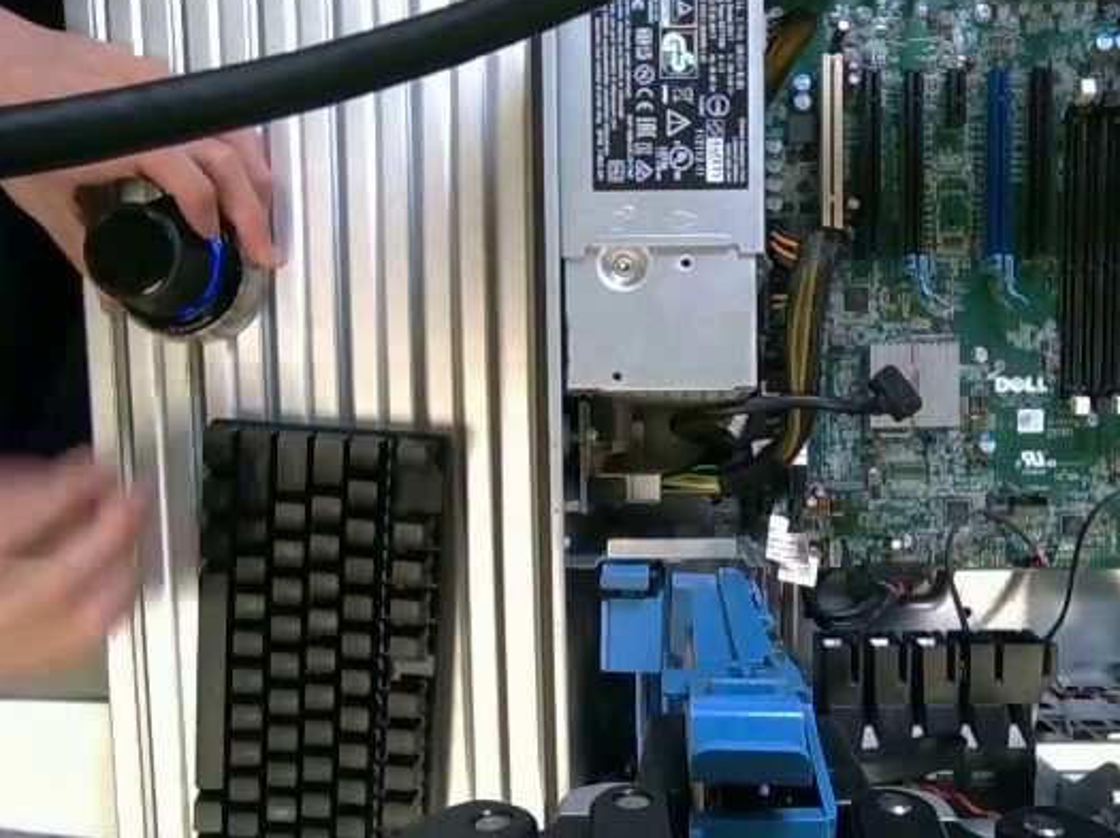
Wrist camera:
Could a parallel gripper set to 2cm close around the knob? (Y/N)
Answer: N.
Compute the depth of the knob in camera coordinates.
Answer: Its depth is about 39.1cm.
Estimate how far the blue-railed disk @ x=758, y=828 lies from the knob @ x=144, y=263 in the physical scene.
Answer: 41.5cm
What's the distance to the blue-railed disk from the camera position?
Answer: It's roughly 11.2cm from the lens.
